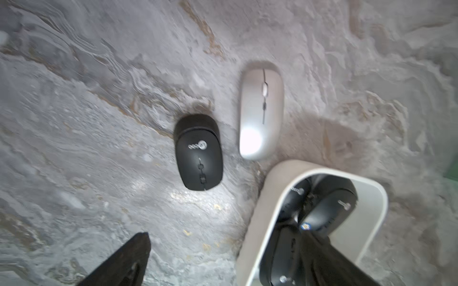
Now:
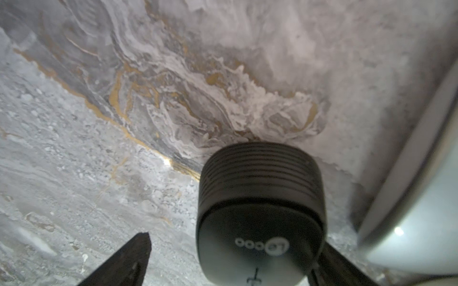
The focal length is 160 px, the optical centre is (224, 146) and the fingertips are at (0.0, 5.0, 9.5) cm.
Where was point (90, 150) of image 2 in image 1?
[117, 131]
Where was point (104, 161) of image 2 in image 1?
[124, 136]
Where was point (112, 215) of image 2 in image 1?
[127, 167]
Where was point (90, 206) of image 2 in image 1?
[114, 164]
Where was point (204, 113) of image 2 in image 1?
[170, 108]
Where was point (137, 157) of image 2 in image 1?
[142, 131]
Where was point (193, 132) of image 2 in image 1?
[167, 116]
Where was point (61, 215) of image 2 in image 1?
[95, 174]
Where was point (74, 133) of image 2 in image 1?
[110, 123]
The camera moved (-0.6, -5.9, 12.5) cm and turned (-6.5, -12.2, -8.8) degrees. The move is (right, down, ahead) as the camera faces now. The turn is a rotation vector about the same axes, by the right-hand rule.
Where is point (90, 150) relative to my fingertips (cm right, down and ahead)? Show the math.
Same point in image 1: (117, 131)
Lens distortion: small
Corrected for the turn = (117, 131) rotated by (6.5, 12.2, 8.8) degrees = (163, 103)
Disparity in x = 163 - 90 = 73 px
Pixels from centre = 163 - 224 = -61 px
Depth = (focal length × move right - pixels from centre × move ahead) / disparity = (160 × (-0.6) - (-61) × 12.5) / 73 = (-96 - (-762.5)) / 73 = 666.5 / 73 = 9.1 cm
Right of the camera = (x - centre x) × depth / focal length = (90 - 224) × 9.1 / 160 = -7.6 cm
Down from the camera = (y - centre y) × depth / focal length = (150 - 146) × 9.1 / 160 = 0.2 cm
Offset = (right, down, depth) - fingertips = (-7.6, 0.2, 9.1) - (0.0, 5.0, 9.5) = (-7.6, -4.8, -0.4) cm
If I closed now, would that point be between the fingertips? no
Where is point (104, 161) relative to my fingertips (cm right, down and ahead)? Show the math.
Same point in image 1: (124, 136)
Lens distortion: small
Corrected for the turn = (124, 136) rotated by (6.5, 12.2, 8.8) degrees = (169, 108)
Disparity in x = 169 - 104 = 65 px
Pixels from centre = 169 - 224 = -55 px
Depth = (focal length × move right - pixels from centre × move ahead) / disparity = (160 × (-0.6) - (-55) × 12.5) / 65 = (-96 - (-687.5)) / 65 = 591.5 / 65 = 9.1 cm
Right of the camera = (x - centre x) × depth / focal length = (104 - 224) × 9.1 / 160 = -6.8 cm
Down from the camera = (y - centre y) × depth / focal length = (161 - 146) × 9.1 / 160 = 0.9 cm
Offset = (right, down, depth) - fingertips = (-6.8, 0.9, 9.1) - (0.0, 5.0, 9.5) = (-6.8, -4.1, -0.4) cm
If I closed now, would that point be between the fingertips? no
